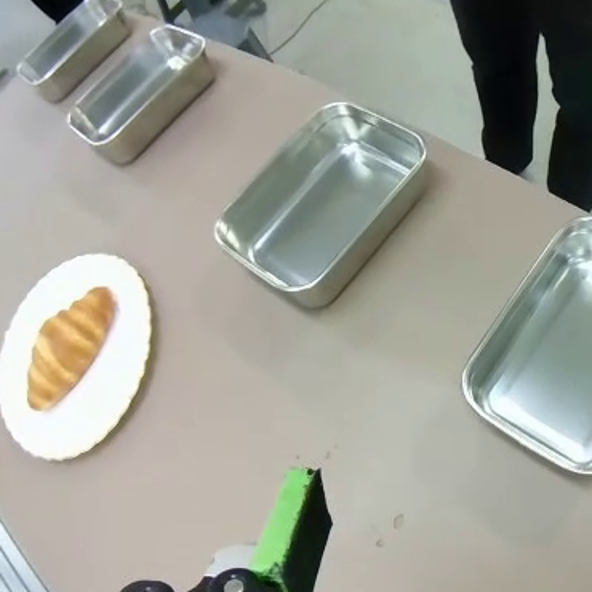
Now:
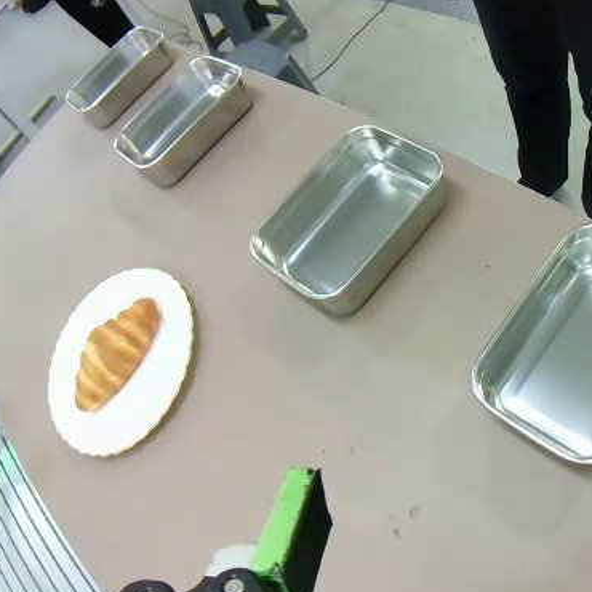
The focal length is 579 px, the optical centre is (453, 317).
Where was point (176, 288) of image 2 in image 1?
[133, 276]
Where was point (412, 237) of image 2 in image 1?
[390, 224]
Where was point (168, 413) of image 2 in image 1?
[128, 413]
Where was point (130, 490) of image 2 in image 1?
[88, 497]
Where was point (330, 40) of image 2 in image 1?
[290, 14]
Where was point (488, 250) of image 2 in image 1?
[472, 240]
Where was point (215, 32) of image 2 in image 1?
[172, 4]
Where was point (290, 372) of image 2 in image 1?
[258, 369]
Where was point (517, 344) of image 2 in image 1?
[508, 343]
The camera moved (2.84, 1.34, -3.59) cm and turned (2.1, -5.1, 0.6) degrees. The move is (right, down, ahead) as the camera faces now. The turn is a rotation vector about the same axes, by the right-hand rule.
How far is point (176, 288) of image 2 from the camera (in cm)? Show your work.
Match in image 1: (133, 276)
Lens distortion: too large to triangulate
Depth by eye ≈ 57.7 cm
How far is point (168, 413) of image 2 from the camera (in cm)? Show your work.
Match in image 1: (128, 413)
Lens distortion: too large to triangulate
Depth by eye ≈ 53.0 cm
